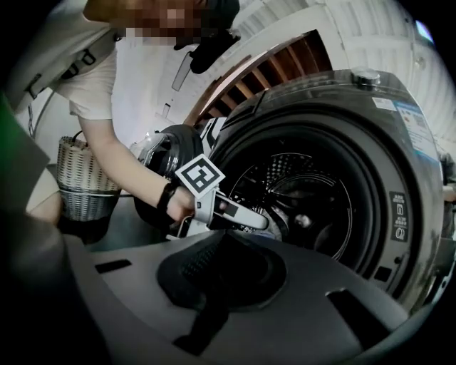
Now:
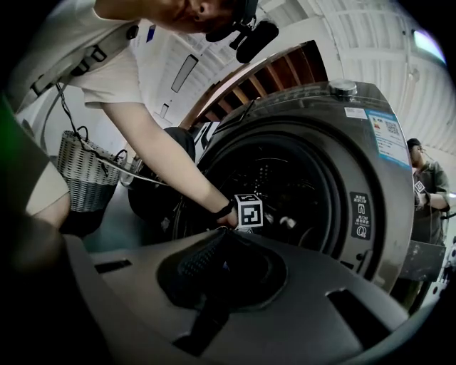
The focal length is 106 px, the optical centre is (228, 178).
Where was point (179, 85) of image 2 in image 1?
[179, 83]
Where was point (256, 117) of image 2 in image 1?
[274, 107]
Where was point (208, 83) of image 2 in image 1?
[209, 79]
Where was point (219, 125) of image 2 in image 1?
[228, 120]
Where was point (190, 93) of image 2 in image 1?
[191, 90]
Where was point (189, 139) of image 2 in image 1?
[196, 136]
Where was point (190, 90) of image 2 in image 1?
[191, 87]
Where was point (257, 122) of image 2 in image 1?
[275, 113]
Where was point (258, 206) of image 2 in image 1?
moved
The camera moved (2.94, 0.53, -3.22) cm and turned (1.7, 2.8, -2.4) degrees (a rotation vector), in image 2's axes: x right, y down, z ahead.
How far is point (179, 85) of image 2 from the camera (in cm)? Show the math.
In image 1: (179, 83)
Lens distortion: too large to triangulate
Depth ≈ 178.7 cm
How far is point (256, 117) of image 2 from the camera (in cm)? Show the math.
In image 1: (274, 107)
Lens distortion: too large to triangulate
Depth ≈ 27.0 cm
